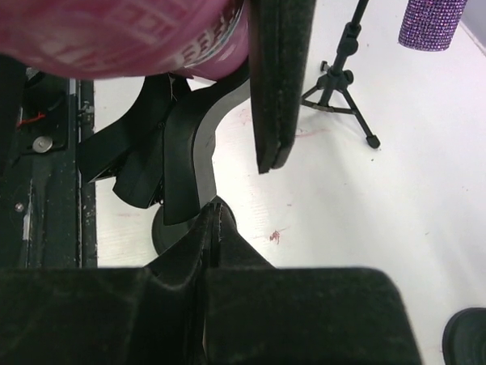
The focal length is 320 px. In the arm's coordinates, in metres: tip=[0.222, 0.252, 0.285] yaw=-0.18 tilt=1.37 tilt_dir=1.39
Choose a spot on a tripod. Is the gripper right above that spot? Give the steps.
Tripod: at (337, 78)
Going straight down, the gripper lands at: (220, 295)
Offset right in the picture ~ 0.161 m
Offset up in the picture ~ 0.269 m
Picture right, in the arm's axes = (cos(yaw), sin(yaw)) = (cos(-0.18), sin(-0.18)) = (0.984, -0.179)
Picture up, in the arm's axes = (-sin(yaw), cos(yaw)) = (0.179, 0.984)
Move = offset right * picture right + offset up * picture up = 0.161 * (0.984, -0.179) + 0.269 * (0.179, 0.984) = (0.207, 0.236) m
New position = tip + move = (0.222, 0.252) + (0.207, 0.236) = (0.429, 0.488) m
Length of the move = sqrt(0.207**2 + 0.236**2) = 0.314 m
Lined up (within 0.02 m)? 0.314 >= 0.02, so no
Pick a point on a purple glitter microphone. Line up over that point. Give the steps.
Purple glitter microphone: at (438, 0)
Going straight down, the gripper lands at: (220, 295)
Offset right in the picture ~ 0.153 m
Offset up in the picture ~ 0.154 m
Picture right, in the arm's axes = (cos(yaw), sin(yaw)) = (cos(-0.18), sin(-0.18)) = (0.984, -0.179)
Picture up, in the arm's axes = (-sin(yaw), cos(yaw)) = (0.179, 0.984)
Move = offset right * picture right + offset up * picture up = 0.153 * (0.984, -0.179) + 0.154 * (0.179, 0.984) = (0.178, 0.124) m
New position = tip + move = (0.222, 0.252) + (0.178, 0.124) = (0.400, 0.376) m
Length of the move = sqrt(0.178**2 + 0.124**2) = 0.217 m
Lined up before moving (within 0.02 m)? 0.217 >= 0.02, so no
